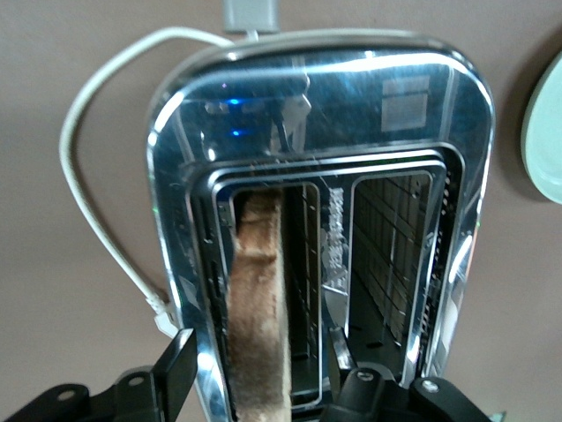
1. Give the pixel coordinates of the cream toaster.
can't see any cream toaster
2. Point to the toaster, then give the depth in centimeters.
(386, 115), 13.2 cm
3. How far from the camera would you say the mint-green plate is? I need it in centimeters. Just the number.
34.5
4. Is pixel (414, 356) farther from the camera than pixel (155, 397), or is it the other way around?
pixel (414, 356)
